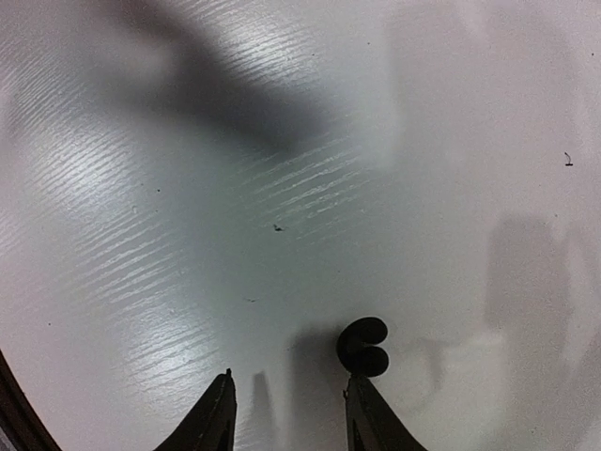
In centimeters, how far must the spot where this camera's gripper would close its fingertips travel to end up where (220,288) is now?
5.8

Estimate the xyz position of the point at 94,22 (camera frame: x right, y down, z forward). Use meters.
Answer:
(-0.109, -0.112, 0.129)

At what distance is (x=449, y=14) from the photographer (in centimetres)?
13.1

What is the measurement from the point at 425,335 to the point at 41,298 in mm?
199

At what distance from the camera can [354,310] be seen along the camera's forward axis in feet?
0.446

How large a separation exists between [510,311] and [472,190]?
0.223ft

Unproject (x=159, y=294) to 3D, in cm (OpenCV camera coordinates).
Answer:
(-6.0, 3.1, 13.5)

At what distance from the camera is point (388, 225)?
13.5 cm

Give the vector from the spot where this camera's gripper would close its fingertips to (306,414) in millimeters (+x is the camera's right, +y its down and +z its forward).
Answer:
(7, 39, 44)

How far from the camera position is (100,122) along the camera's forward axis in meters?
0.131

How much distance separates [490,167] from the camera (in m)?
0.135

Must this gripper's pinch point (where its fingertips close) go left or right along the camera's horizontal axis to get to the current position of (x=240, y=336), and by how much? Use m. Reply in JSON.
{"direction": "left", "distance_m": 0.023}

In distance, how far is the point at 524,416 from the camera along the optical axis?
0.141 m

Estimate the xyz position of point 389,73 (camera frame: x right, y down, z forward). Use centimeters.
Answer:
(4.5, -7.0, 13.2)

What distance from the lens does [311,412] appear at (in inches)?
5.42

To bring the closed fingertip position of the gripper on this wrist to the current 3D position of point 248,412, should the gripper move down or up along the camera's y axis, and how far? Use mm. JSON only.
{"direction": "down", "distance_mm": 38}

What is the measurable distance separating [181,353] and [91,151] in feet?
0.346

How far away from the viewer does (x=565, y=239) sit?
13.6cm

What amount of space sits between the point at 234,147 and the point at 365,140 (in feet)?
0.185

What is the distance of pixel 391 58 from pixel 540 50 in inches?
4.16

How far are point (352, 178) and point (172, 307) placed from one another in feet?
0.321

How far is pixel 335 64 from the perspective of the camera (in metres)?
0.132
